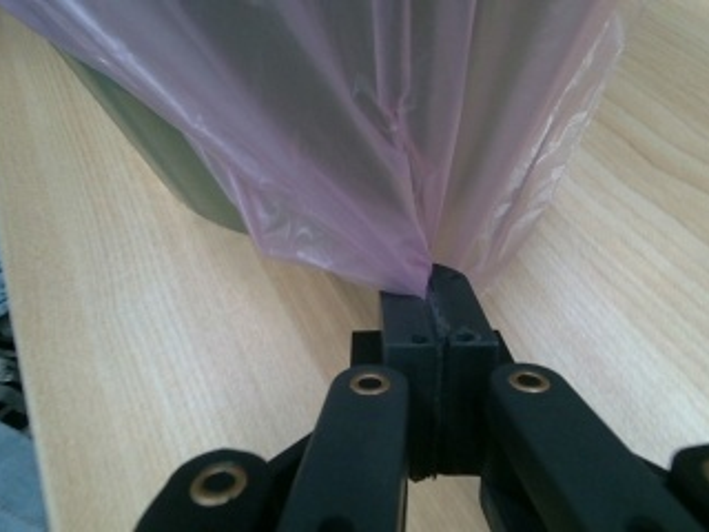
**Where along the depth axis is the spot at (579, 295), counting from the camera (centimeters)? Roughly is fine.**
About 15 centimeters.

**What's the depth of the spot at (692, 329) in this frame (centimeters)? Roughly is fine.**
About 14 centimeters.

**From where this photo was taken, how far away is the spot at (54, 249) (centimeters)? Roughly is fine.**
About 18 centimeters.

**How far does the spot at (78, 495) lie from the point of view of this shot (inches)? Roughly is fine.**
About 5 inches.

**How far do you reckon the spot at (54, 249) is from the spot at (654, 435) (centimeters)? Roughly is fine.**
About 21 centimeters.

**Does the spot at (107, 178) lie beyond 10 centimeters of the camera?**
Yes.

